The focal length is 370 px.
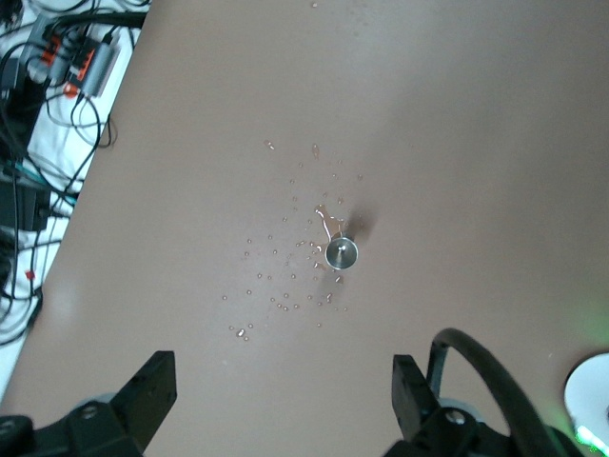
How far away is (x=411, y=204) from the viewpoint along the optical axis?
641 millimetres

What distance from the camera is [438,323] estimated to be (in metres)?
0.661

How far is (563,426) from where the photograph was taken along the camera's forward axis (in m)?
0.663

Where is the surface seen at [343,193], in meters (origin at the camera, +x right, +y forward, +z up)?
(0.063, 0.649, 0.068)

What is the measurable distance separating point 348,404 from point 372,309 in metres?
0.189

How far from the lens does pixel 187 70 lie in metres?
0.648

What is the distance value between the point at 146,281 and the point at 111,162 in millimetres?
230

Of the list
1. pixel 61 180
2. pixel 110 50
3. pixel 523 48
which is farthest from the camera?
pixel 61 180

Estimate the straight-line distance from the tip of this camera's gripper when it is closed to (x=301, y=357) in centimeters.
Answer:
55.2

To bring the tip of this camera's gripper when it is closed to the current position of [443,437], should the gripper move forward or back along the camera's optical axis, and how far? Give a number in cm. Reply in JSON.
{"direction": "back", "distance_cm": 6.9}

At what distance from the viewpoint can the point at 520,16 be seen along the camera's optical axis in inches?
23.39

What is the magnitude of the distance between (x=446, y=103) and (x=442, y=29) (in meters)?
0.121

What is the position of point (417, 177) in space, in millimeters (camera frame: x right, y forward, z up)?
(189, 635, 95)

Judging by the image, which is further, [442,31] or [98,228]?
[98,228]

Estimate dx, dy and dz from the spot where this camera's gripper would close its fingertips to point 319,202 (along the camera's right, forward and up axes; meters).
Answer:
(0.031, 0.490, 0.116)

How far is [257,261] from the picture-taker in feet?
2.216

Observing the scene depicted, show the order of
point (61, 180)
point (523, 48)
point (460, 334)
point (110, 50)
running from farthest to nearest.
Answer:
point (61, 180) > point (110, 50) > point (523, 48) > point (460, 334)

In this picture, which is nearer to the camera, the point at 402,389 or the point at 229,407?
the point at 402,389

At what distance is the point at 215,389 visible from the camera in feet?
2.326

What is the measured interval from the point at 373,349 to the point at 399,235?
216 millimetres

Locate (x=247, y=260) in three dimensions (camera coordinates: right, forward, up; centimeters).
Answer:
(-10.9, 67.7, -5.1)

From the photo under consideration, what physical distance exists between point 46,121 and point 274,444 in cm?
74.8

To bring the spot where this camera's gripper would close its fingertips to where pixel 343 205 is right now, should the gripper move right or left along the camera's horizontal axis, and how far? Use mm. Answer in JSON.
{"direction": "right", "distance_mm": 73}

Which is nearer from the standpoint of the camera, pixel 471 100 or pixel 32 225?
pixel 471 100

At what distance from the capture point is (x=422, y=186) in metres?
0.636

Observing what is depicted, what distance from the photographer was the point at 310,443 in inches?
27.81

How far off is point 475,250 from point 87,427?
2.125ft
